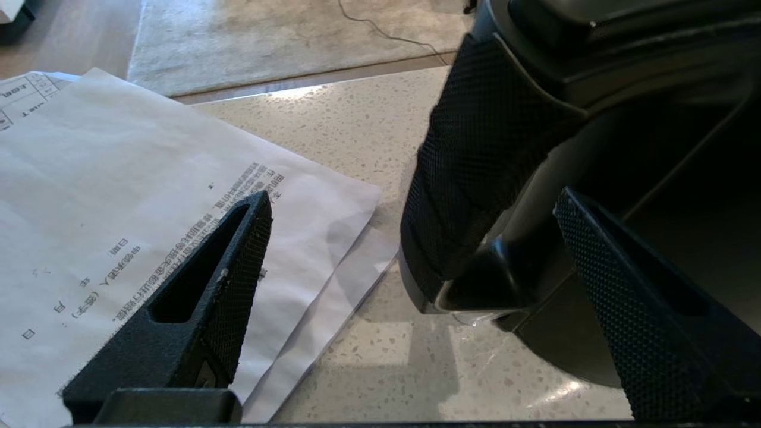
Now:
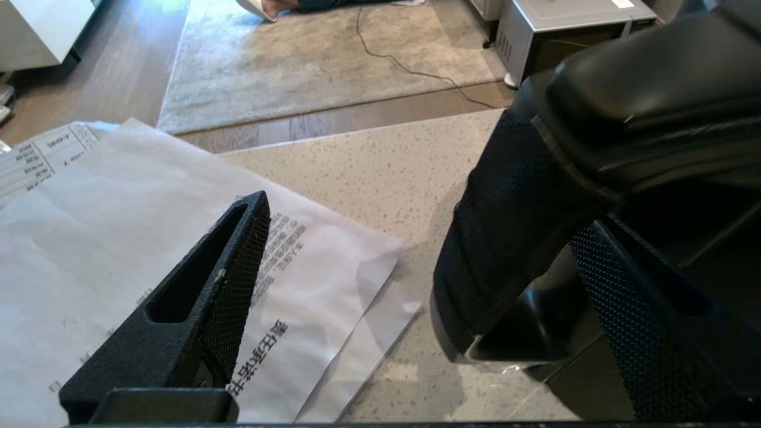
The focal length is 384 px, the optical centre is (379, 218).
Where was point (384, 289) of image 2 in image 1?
[363, 235]
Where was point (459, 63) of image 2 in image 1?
[440, 29]
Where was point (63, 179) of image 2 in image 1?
[23, 130]
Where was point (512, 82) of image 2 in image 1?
hidden
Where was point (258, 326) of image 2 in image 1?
hidden
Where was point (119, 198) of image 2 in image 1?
[86, 149]
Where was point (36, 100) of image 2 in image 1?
out of view
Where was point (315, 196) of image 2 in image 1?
[293, 146]
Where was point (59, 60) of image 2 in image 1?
[10, 18]
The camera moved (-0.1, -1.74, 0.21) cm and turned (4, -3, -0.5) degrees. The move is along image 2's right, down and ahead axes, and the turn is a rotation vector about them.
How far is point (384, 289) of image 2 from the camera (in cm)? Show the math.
Same point in image 1: (363, 235)
Lens distortion: small
Corrected for the turn = (363, 235) rotated by (-4, 3, 0.5) degrees = (383, 262)
Disparity in y = 262 − 289 = -27 px
Pixels from centre = 262 − 218 = 44 px
Depth = (focal length × move down − pixels from centre × move ahead) / disparity = (384 × (-1.74) − 44 × 0.21) / (-27) = (-668.16 − 9.24) / (-27) = -677.4 / (-27) = 25.1 cm
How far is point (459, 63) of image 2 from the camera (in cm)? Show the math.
Same point in image 1: (440, 29)
Lens distortion: small
Corrected for the turn = (440, 29) rotated by (-4, 3, 0.5) degrees = (460, 60)
Disparity in y = 60 − 63 = -3 px, too small to triangulate
Depth by eye ≈ 174.6 cm
